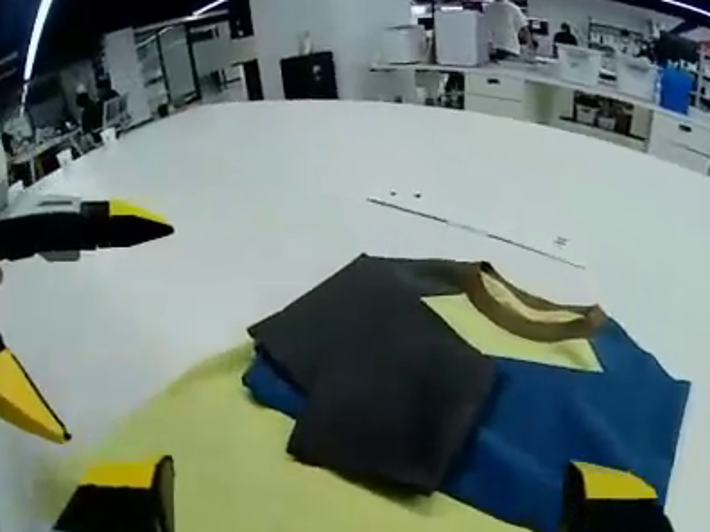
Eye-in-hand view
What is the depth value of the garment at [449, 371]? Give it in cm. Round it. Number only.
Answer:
25
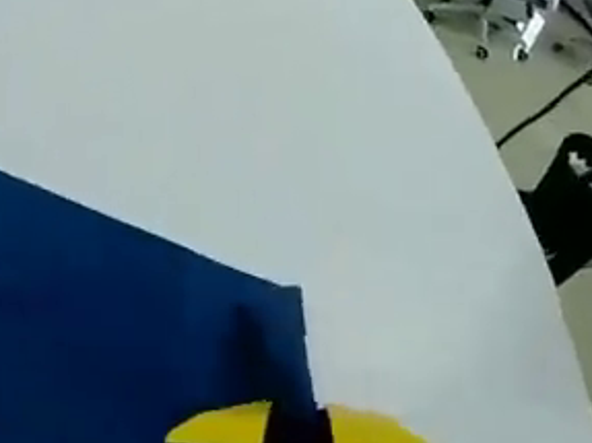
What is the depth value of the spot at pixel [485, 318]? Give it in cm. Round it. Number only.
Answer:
17
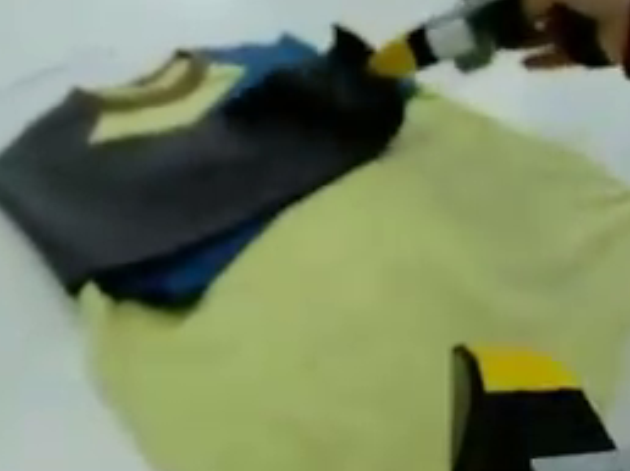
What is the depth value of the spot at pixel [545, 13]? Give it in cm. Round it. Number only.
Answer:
27
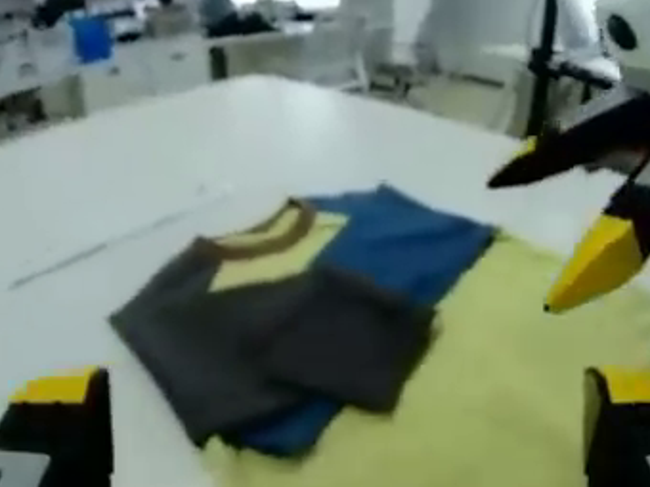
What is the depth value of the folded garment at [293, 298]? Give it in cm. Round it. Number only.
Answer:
32
